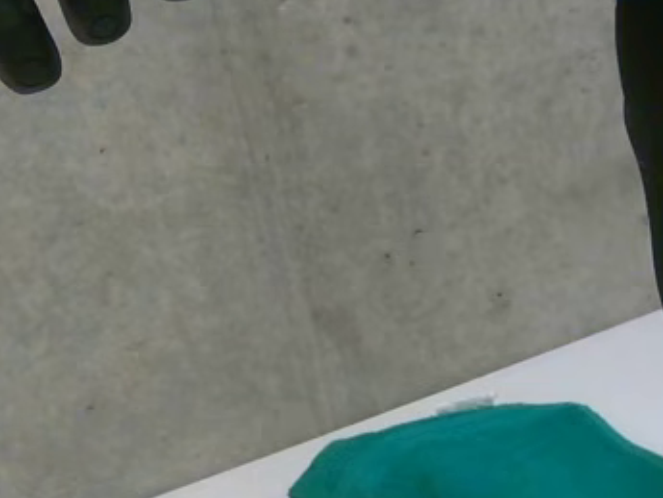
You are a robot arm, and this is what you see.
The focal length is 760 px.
Question: Can you tell how far pixel (375, 264) is from the camera in millimetres? Reply in plain English.
Answer: Around 750 mm.

Question: Tell me how far it is between pixel (512, 122) and pixel (629, 206). (Unit: millimetres) Reply in plain English.
Answer: That's roughly 178 mm.

Question: Measure how far pixel (565, 377) and pixel (577, 491) are from each other. (Unit: millimetres) Reply in plain English.
Answer: Straight line: 302 mm.

Question: Please tell me the depth of pixel (512, 122) as seen from the camera. (Unit: millimetres) Reply in plain English.
Answer: Around 784 mm.

Question: Range to pixel (577, 491) in millimetres? Reply in plain English.
Answer: Maybe 466 mm.

Question: From the camera, how far is pixel (454, 364) in millimetres? Reply in plain English.
Answer: Depth: 789 mm.

Question: How far away from the viewer does pixel (629, 206) sit in millimetres? Reply in plain English.
Answer: 843 mm.

